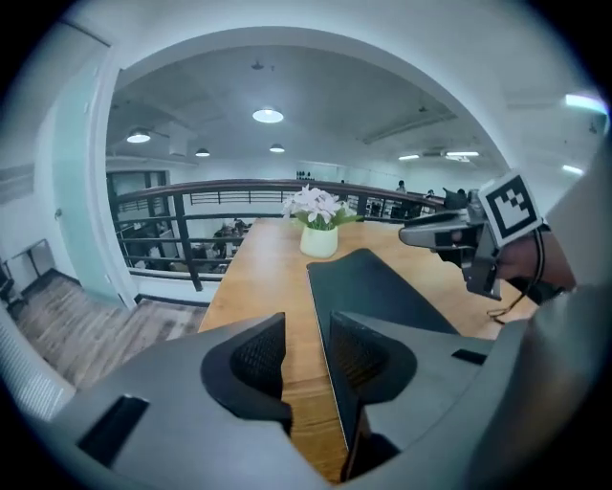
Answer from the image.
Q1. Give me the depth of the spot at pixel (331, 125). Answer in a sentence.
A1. The z-distance from the camera to the spot at pixel (331, 125) is 454 centimetres.

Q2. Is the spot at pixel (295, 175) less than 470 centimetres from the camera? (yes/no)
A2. No

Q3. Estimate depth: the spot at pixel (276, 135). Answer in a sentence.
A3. The spot at pixel (276, 135) is at a depth of 504 centimetres.

